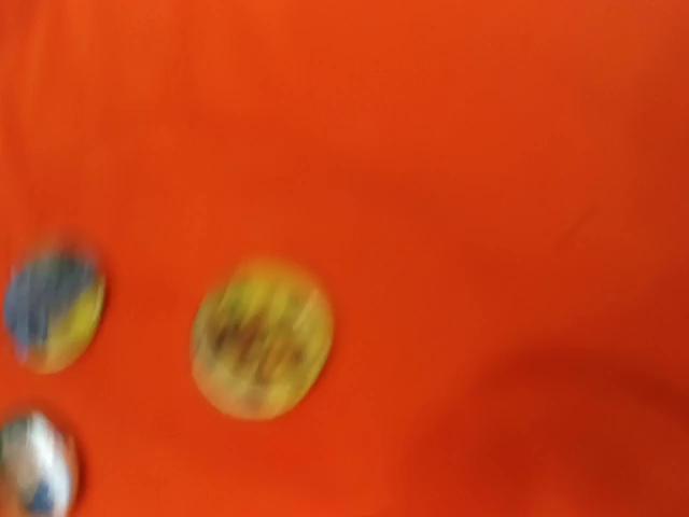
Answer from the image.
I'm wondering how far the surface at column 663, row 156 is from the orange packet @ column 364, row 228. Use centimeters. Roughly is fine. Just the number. Orange packet not found.
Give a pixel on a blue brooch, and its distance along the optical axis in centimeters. column 54, row 310, 17 centimetres
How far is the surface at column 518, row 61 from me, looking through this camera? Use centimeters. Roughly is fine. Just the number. 16
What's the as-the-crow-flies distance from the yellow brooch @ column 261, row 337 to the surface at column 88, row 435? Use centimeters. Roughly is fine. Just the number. 7
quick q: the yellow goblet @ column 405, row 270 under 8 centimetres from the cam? Not found.
